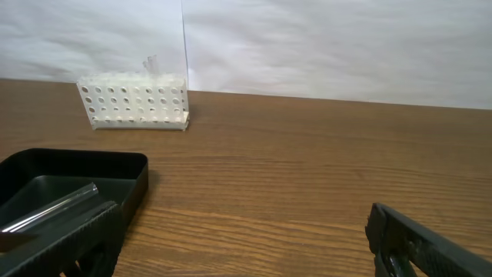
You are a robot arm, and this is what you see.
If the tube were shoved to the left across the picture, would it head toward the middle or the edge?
The edge
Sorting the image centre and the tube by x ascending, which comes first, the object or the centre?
The object
